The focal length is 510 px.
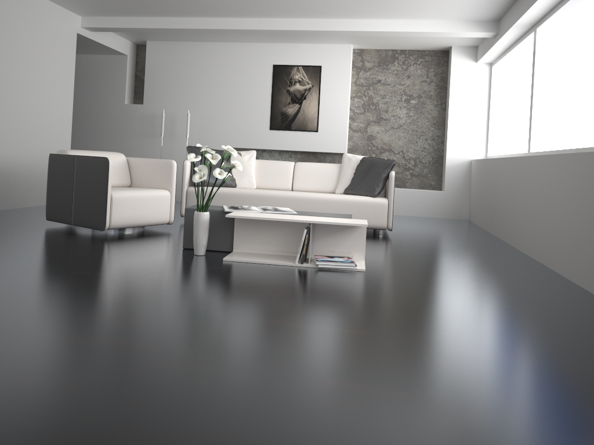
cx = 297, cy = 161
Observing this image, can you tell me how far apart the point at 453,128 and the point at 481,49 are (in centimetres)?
116

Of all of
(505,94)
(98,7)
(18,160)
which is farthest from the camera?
(505,94)

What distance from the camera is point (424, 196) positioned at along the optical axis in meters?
7.45

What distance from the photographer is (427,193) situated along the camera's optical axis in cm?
744

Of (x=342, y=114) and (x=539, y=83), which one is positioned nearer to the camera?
(x=539, y=83)

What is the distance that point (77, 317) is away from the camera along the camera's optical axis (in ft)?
7.08

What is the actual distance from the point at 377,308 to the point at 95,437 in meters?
1.56

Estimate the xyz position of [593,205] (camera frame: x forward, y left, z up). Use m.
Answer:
(3.16, -1.84, -0.27)

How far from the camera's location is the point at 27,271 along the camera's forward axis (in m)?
2.91

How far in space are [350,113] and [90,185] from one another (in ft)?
14.8

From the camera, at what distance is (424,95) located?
7.73m

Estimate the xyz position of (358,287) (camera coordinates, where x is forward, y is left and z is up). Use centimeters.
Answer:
(294, -35, -73)

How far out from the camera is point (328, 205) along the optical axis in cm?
525

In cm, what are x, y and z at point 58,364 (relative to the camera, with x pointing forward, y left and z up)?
(167, 78, -67)

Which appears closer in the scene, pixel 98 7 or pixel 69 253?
pixel 69 253

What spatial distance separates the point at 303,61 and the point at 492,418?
6680 millimetres

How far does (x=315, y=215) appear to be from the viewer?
3802 millimetres

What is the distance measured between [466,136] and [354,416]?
6.44 metres

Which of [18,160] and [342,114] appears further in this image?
[342,114]

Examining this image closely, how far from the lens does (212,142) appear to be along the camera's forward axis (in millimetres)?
7948

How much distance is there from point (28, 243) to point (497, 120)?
607cm

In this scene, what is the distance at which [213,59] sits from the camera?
26.1 ft

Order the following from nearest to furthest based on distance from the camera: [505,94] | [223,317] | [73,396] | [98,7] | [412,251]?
[73,396]
[223,317]
[412,251]
[98,7]
[505,94]
